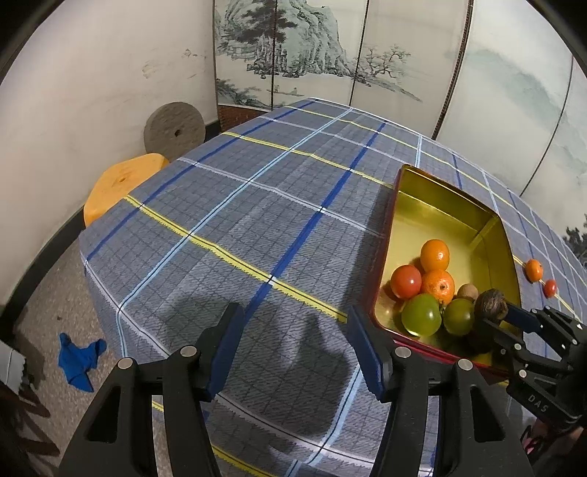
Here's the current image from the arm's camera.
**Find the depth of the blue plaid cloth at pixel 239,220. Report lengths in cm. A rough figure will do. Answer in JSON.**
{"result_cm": 23}

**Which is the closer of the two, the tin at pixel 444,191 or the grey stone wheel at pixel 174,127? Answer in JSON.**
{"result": "tin"}

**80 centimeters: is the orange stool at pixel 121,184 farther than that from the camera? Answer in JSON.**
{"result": false}

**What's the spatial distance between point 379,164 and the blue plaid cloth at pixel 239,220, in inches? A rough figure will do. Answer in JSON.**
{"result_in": 10}

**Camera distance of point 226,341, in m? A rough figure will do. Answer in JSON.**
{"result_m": 0.08}

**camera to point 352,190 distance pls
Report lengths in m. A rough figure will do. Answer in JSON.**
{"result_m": 0.29}

